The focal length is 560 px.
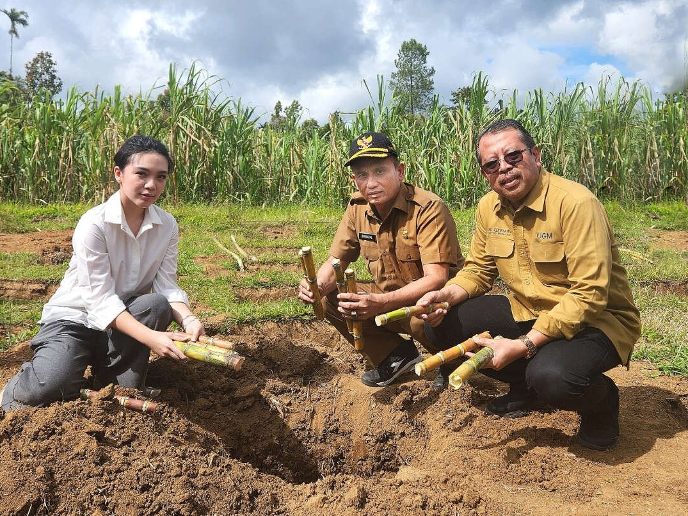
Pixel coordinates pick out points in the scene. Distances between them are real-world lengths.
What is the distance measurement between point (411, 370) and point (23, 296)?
2.85 meters

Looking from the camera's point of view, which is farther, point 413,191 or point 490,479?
point 413,191

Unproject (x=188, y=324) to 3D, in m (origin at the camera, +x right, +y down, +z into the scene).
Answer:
(-0.71, 0.30, 2.57)

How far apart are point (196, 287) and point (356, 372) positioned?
1.66m

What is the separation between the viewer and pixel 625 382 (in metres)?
2.97

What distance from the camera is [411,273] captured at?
305cm

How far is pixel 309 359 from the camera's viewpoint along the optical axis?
335cm

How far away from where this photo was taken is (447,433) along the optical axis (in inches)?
102

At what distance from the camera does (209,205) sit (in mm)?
7872

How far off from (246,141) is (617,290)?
6.70 meters

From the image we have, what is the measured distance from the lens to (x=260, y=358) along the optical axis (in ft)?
10.9

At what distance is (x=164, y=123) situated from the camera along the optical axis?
7.73 meters

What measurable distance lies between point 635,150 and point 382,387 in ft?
22.9

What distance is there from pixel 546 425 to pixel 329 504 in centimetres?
112

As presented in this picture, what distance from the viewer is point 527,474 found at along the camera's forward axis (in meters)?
2.22

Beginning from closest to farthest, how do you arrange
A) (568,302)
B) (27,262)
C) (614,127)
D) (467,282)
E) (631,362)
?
(568,302) < (467,282) < (631,362) < (27,262) < (614,127)

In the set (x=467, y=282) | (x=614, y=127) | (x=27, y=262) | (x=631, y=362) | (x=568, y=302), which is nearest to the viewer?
(x=568, y=302)

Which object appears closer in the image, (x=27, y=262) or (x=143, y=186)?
(x=143, y=186)

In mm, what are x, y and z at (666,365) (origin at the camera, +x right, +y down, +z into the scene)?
(1799, 601, 3077)

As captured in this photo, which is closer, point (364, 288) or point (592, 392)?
point (592, 392)

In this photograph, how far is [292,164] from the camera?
869 centimetres

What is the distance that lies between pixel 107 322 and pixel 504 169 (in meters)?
1.79

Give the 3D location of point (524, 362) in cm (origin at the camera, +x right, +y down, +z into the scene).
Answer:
(83, 48, 256)
